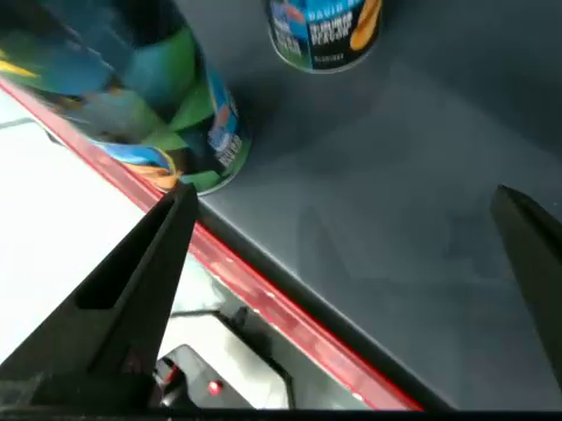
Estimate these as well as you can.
[request] Who's closer to the camera, the green can at (163, 95) or the spot at pixel (555, 213)?
[reply] The green can at (163, 95)
[request] Please report the distance between the lens and the spot at pixel (522, 160). Roughly is fine. Spell it out.
[reply] One hundred ninety-one millimetres
[request] Is the spot at pixel (549, 38) nearer the camera than the spot at pixel (166, 117) is? Answer yes or no.
[reply] No
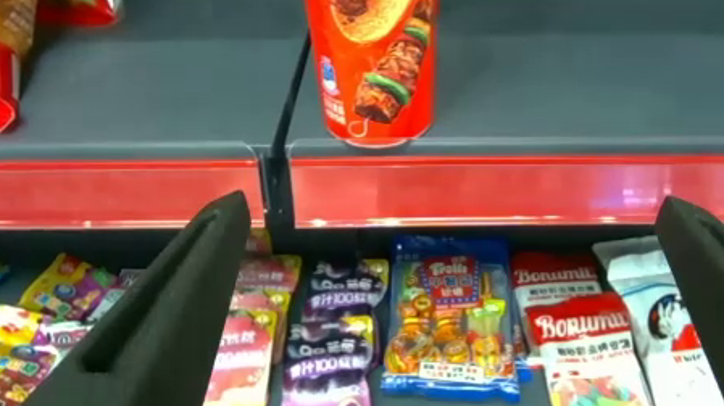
[request] Who's closer to the camera, the spot at pixel (686, 273) or the sweet packets at (450, 332)?
[reply] The spot at pixel (686, 273)
[request] Please report the distance between the lens and the spot at pixel (700, 99). Roughly is fine. Spell it out.
[reply] Three hundred fourteen millimetres
[request] Is the spot at pixel (137, 207) nearer the camera than the spot at pixel (521, 239) is? Answer yes or no.
[reply] Yes
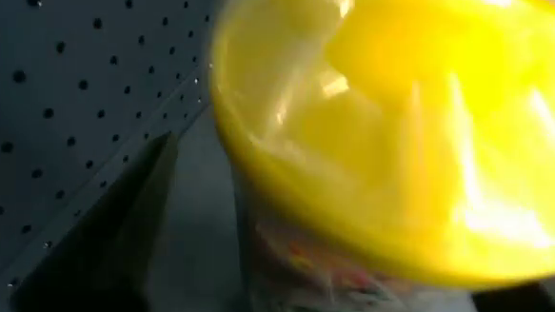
[request] Who's closer to the camera, the spot at pixel (188, 148) or the spot at pixel (229, 246)?
[reply] The spot at pixel (229, 246)
[request] Please report the distance between the lens and the spot at pixel (126, 33). Roughly is fine. Spell it out.
[reply] Two hundred two millimetres
[request] Is the spot at pixel (172, 16) nearer the camera than the spot at pixel (26, 5) is? Answer yes or no.
[reply] No
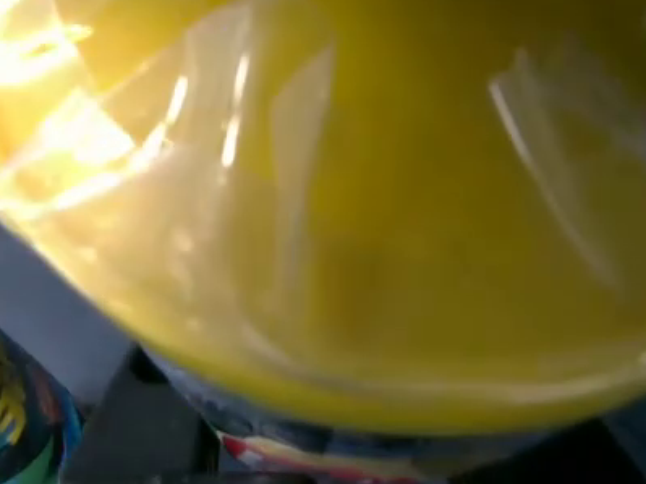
[request] Please report the distance between the lens and the spot at pixel (107, 337). Roughly is fine. Spell it out.
[reply] Two hundred eighty-eight millimetres
